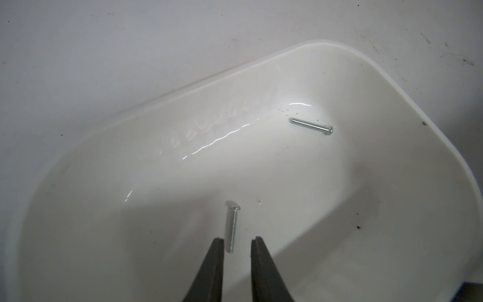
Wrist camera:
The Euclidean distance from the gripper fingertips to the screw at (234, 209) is fifty-four millimetres.
